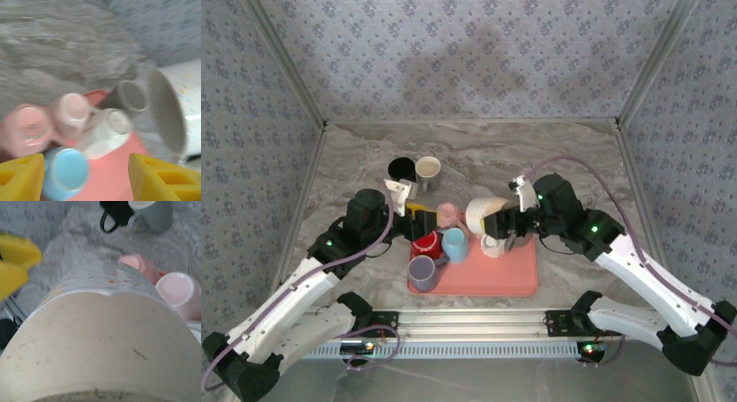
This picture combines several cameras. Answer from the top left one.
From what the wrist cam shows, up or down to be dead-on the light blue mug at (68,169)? down
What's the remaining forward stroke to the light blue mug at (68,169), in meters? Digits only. 0.089
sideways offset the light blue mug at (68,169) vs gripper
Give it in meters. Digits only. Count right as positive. -0.024
